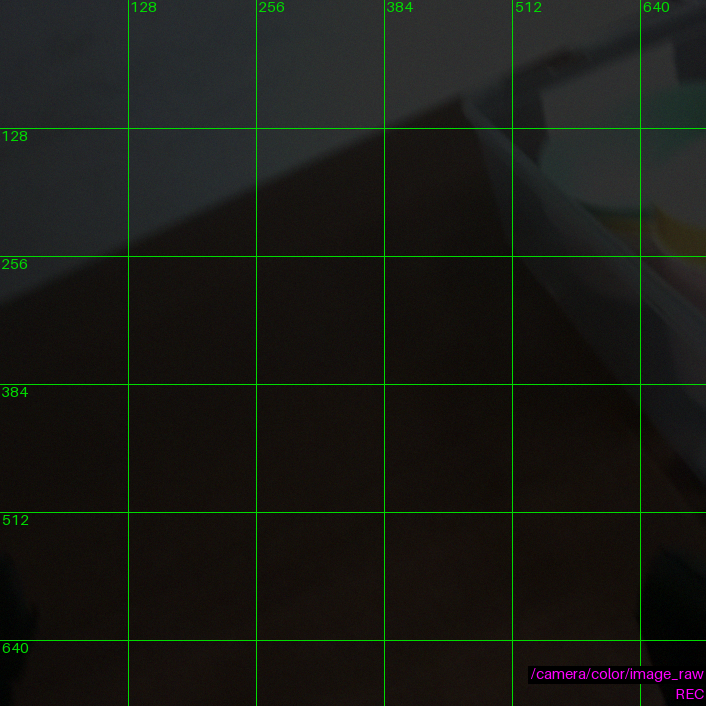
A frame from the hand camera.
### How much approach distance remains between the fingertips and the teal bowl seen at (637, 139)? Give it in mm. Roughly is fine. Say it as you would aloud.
Three hundred eleven millimetres.

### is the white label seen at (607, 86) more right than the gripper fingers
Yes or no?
Yes.

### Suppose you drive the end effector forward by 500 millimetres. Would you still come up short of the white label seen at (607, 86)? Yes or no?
No.

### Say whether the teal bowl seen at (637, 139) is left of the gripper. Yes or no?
No.

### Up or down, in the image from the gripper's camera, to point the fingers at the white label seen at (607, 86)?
Up.

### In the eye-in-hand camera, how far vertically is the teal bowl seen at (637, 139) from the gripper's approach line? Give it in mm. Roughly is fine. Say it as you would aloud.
Up: twenty-four millimetres.

